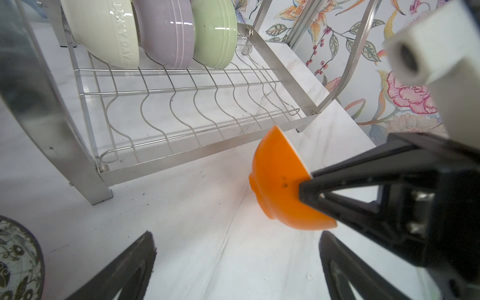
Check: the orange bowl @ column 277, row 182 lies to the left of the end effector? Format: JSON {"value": false}
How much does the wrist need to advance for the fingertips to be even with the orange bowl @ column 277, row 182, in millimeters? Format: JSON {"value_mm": 60}
